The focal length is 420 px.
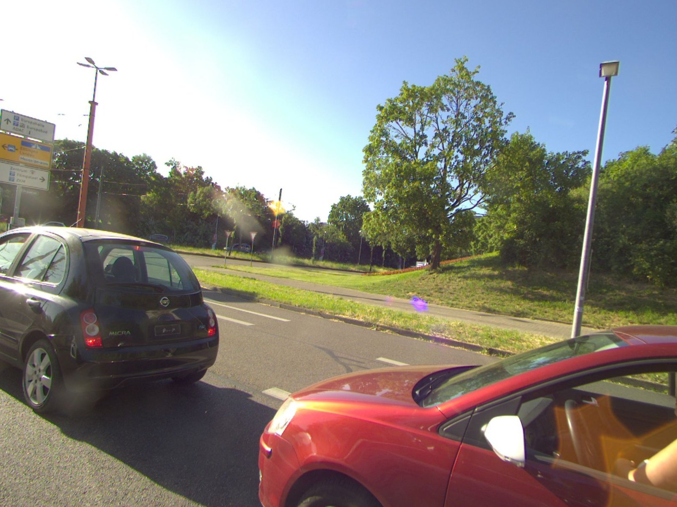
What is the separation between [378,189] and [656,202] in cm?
1323

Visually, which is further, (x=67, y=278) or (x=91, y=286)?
(x=67, y=278)

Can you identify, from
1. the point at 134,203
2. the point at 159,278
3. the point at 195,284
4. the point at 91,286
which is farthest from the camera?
the point at 134,203

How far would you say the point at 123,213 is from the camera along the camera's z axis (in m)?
68.5

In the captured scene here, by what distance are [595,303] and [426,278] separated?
28.9 feet

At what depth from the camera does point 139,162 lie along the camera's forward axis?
72.1 meters

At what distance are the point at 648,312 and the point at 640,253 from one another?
364cm

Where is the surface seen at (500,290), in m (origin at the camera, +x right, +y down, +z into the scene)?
(7.39, 1.64, 19.14)

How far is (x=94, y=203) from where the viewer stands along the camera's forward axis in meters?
62.6

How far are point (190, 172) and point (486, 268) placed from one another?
69.4m

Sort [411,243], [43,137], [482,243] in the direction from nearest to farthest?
1. [43,137]
2. [411,243]
3. [482,243]

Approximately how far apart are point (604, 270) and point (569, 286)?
2.17 m

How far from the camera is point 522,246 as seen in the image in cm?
2120

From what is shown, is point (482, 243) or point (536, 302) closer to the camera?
point (536, 302)

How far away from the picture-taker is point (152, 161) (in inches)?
2895

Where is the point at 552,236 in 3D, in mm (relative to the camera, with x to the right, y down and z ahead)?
(10587, -807, 20901)

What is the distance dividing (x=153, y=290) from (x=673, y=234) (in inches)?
866

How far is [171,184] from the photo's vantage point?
241 ft

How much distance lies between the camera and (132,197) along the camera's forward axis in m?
63.8

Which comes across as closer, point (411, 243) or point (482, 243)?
point (411, 243)

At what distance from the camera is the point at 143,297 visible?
12.1 feet

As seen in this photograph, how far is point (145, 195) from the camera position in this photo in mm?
68597

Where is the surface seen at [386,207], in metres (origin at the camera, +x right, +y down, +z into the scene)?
(2.36, -2.19, 20.89)
